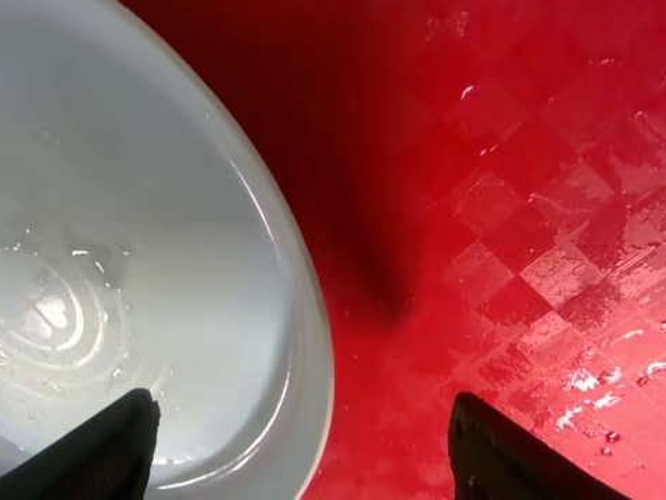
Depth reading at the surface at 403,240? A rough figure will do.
~0.11 meters
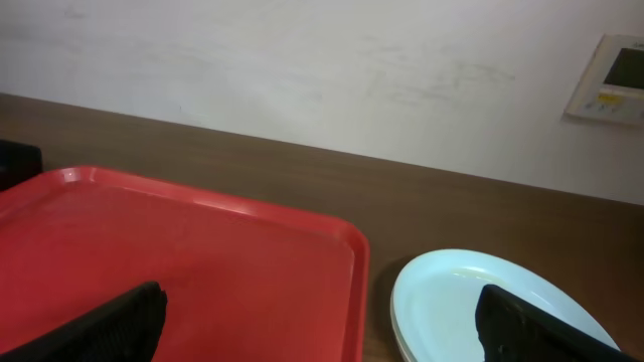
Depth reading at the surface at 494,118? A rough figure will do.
~0.56 meters
